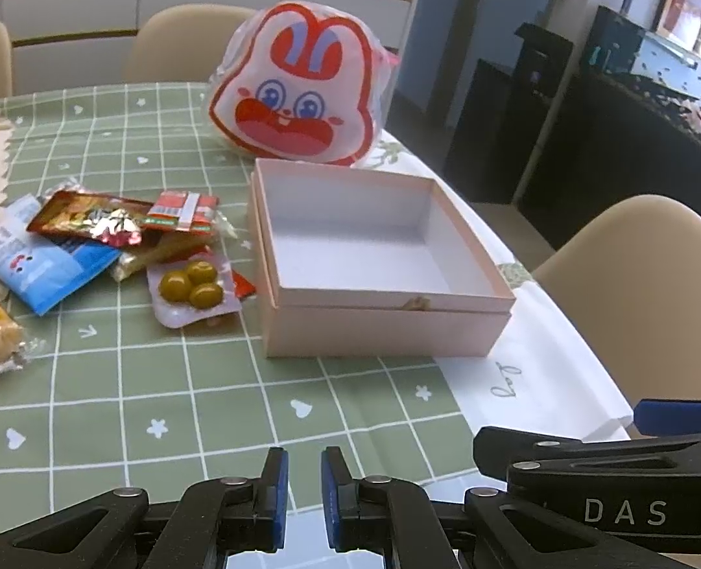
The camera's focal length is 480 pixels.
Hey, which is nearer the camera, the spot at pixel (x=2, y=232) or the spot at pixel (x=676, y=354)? The spot at pixel (x=2, y=232)
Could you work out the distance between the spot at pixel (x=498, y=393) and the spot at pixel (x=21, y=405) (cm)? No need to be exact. About 37 cm
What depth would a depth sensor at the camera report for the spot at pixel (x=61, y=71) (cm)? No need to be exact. About 116 cm
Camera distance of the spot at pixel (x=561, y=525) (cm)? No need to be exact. About 8 cm
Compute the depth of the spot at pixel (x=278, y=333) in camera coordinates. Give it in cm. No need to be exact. About 35 cm
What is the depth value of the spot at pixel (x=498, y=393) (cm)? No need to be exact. About 39 cm
